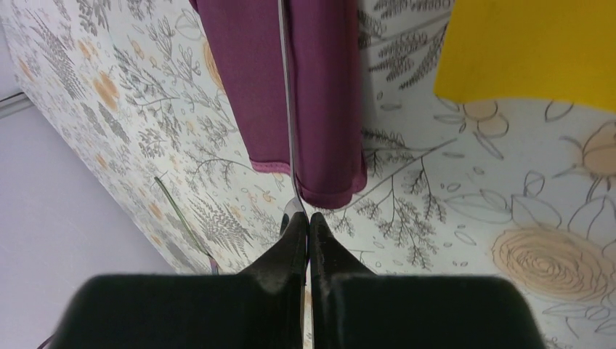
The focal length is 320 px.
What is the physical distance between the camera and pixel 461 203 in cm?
13.3

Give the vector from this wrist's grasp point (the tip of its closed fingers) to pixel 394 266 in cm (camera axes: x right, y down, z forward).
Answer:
(5.2, 3.6, 4.3)

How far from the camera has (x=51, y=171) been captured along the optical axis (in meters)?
0.826

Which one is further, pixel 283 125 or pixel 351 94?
pixel 283 125

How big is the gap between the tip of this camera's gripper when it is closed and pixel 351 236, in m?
0.064

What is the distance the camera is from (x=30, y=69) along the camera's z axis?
543mm

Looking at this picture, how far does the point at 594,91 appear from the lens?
0.076m

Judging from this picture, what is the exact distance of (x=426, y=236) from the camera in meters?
0.159

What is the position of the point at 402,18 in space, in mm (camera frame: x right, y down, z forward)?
(30, -53, 103)

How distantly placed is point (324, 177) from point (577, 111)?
0.294ft

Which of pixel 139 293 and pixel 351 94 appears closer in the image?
pixel 139 293

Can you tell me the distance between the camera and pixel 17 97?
0.779m

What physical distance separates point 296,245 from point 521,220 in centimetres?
8.8

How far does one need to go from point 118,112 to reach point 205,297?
0.408 meters

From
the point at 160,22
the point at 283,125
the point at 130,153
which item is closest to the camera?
the point at 283,125

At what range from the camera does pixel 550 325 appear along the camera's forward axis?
0.141 meters

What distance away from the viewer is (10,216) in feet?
2.539

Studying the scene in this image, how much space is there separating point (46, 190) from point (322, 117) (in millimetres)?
987

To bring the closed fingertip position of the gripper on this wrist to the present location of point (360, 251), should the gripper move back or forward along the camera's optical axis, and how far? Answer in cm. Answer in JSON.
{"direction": "forward", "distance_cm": 5.8}

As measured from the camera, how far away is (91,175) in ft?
2.883

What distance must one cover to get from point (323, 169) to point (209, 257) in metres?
0.430

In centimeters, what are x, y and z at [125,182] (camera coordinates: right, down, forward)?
(-35.7, 0.8, 60.0)

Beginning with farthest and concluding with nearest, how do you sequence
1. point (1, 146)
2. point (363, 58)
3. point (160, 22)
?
point (1, 146), point (160, 22), point (363, 58)

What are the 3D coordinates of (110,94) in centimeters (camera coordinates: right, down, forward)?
(-22.3, -9.3, 34.7)

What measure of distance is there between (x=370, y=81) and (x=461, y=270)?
10.4cm

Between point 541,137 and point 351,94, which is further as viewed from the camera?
point 351,94

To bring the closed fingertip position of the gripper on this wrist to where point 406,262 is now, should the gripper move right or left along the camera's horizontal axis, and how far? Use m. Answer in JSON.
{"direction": "right", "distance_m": 0.056}
